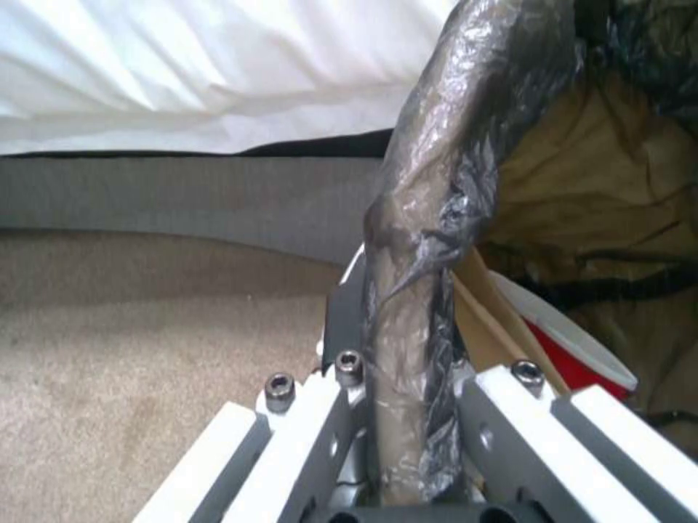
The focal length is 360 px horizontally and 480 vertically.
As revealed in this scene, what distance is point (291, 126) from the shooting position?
31.3 cm

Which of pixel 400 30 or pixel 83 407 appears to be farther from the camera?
pixel 83 407

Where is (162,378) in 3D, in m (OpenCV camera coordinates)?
(-0.249, 0.114, 0.481)

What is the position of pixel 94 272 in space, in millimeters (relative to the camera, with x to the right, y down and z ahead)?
(-392, 8, 552)

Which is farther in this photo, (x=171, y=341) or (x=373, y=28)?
(x=171, y=341)

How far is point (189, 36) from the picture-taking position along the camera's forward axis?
0.25 meters

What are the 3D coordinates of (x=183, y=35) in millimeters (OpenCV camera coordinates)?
(-116, -123, 252)

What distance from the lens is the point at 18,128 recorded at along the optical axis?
0.31 m

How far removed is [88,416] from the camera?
0.45 m

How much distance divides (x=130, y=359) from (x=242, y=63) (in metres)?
0.38

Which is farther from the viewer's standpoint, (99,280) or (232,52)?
(99,280)

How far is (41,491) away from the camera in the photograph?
15.99 inches

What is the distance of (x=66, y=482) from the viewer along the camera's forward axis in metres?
0.41

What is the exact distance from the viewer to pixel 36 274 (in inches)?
21.26

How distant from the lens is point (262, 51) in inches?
10.34

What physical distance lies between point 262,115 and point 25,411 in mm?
429

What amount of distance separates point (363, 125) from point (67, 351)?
46.8 cm

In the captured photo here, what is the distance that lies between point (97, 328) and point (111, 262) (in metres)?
0.09

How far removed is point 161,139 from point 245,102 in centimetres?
8.9

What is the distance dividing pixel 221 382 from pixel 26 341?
0.896 feet

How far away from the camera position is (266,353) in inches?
20.28
